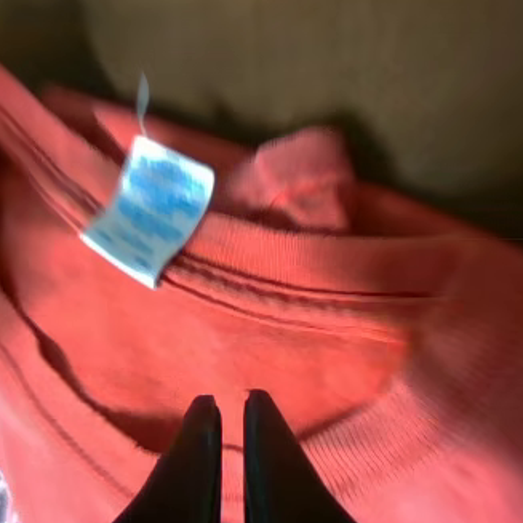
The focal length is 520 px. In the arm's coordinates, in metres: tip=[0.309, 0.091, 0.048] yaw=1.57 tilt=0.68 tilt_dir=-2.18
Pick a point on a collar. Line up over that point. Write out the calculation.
Collar: at (295, 255)
Spot straight below the gripper: (318, 378)
Error right in the image ~ -0.006 m
Error up in the image ~ 0.030 m
Image right, in the arm's axes = (cos(yaw), sin(yaw)) = (cos(1.57), sin(1.57)) = (0.001, 1.000)
Image up, in the arm's axes = (-sin(yaw), cos(yaw)) = (-1.000, 0.001)
Move = error right * image right + error up * image up = -0.006 * (0.001, 1.000) + 0.030 * (-1.000, 0.001) = (-0.030, -0.006) m
Goal = tip + move = (0.309, 0.091) + (-0.030, -0.006) = (0.279, 0.085) m
Length of the move = sqrt((-0.030)**2 + (-0.006)**2) = 0.031 m
Lined up before moving (within 0.02 m)? 0.031 >= 0.02, so no
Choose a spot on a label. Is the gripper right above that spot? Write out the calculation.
Label: at (147, 207)
Spot straight below the gripper: (318, 378)
Error right in the image ~ -0.051 m
Error up in the image ~ 0.042 m
Image right, in the arm's axes = (cos(yaw), sin(yaw)) = (cos(1.57), sin(1.57)) = (0.001, 1.000)
Image up, in the arm's axes = (-sin(yaw), cos(yaw)) = (-1.000, 0.001)
Move = error right * image right + error up * image up = -0.051 * (0.001, 1.000) + 0.042 * (-1.000, 0.001) = (-0.042, -0.051) m
Goal = tip + move = (0.309, 0.091) + (-0.042, -0.051) = (0.267, 0.040) m
Length of the move = sqrt((-0.042)**2 + (-0.051)**2) = 0.066 m
Lined up (within 0.02 m)? 0.066 >= 0.02, so no
